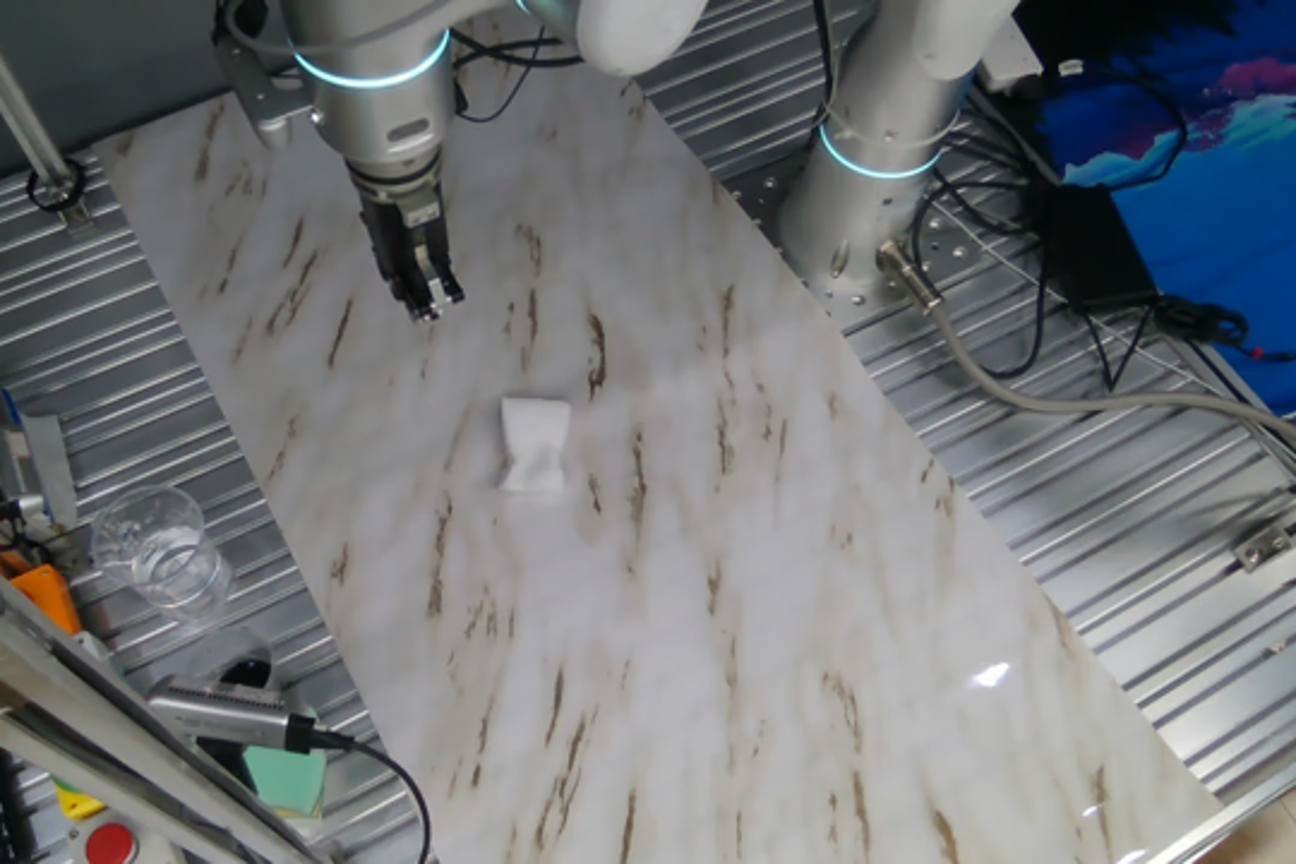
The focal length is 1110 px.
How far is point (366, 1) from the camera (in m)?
0.628
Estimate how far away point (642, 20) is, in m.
0.626
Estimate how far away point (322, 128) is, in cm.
73.9
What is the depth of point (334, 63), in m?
0.669
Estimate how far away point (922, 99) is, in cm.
99.2
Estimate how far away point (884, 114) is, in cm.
101.4
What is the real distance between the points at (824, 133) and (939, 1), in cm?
22.7
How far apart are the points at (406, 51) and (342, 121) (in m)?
0.073
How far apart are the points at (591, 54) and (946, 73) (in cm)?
45.4
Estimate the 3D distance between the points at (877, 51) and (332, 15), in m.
0.530
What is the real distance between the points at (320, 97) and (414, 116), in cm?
6.0
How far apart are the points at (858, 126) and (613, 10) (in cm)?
49.1
